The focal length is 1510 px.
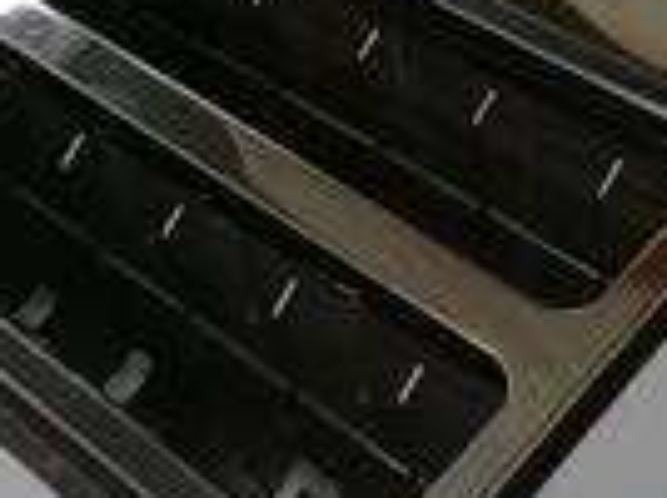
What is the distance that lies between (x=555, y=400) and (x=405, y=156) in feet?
0.25

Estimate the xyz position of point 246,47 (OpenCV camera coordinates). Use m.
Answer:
(-0.016, -0.038, 0.281)

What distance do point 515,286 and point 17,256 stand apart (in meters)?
0.11

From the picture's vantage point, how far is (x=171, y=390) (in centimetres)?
26.0

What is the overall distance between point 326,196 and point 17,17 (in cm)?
7.2

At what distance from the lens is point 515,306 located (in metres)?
0.21

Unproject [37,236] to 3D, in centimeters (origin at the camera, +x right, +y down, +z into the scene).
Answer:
(-5.3, -0.2, 27.2)

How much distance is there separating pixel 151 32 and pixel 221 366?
0.08 meters

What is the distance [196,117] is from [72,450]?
0.06 meters

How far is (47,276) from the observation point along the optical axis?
0.894 feet

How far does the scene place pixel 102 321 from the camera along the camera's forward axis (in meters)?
0.27

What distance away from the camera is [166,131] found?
0.24 metres

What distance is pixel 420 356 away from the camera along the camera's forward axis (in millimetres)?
215

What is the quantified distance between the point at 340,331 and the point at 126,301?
0.05 m

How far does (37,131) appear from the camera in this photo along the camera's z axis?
263mm

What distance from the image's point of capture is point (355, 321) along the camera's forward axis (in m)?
0.22

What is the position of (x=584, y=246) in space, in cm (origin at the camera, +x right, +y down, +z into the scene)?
(4.0, 0.0, 24.3)

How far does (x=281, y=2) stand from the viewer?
0.887ft
